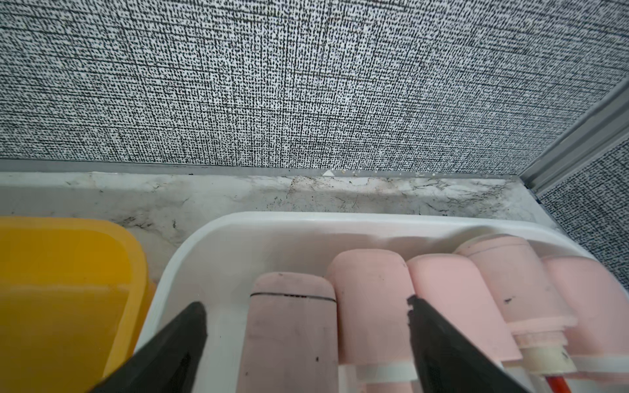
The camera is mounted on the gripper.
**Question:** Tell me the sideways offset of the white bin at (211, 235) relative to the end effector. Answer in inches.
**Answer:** left by 2.7

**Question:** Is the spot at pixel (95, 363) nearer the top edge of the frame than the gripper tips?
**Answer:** no

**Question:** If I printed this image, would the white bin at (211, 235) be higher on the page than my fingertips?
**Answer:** yes

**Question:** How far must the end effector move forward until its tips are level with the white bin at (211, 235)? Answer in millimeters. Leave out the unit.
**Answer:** 63

